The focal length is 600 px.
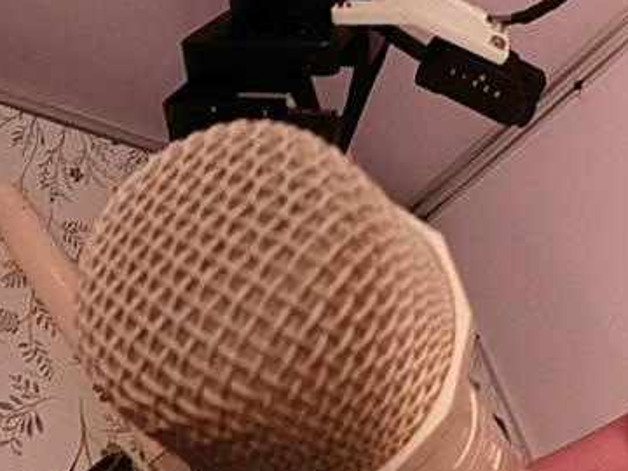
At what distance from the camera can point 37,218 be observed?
375mm

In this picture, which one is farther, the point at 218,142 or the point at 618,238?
the point at 618,238

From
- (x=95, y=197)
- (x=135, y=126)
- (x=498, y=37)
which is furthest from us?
(x=135, y=126)

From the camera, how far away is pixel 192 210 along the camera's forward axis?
64mm

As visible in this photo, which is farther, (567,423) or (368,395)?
(567,423)

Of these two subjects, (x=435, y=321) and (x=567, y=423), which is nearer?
(x=435, y=321)

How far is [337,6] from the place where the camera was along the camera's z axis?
0.231m

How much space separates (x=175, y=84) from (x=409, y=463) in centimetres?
54.8

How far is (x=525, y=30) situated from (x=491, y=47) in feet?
1.492

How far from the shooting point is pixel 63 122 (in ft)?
1.670

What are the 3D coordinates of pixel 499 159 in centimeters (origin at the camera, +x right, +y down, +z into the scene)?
(24.6, -10.0, 75.7)

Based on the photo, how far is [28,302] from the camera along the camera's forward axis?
0.365 metres

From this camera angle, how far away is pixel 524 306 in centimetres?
69.2

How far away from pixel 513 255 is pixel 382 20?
1.792ft

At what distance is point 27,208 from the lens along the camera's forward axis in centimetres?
37.3

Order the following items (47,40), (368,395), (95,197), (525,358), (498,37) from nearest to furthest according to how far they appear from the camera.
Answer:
1. (368,395)
2. (498,37)
3. (95,197)
4. (47,40)
5. (525,358)

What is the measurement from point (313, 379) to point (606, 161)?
681 millimetres

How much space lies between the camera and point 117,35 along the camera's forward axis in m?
0.506

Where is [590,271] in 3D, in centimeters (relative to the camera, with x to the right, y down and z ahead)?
(31.7, 4.5, 63.3)

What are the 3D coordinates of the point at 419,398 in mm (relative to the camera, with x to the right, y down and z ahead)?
(12, 20, 69)

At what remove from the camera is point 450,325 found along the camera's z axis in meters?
0.074

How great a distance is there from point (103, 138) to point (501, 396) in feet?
1.701
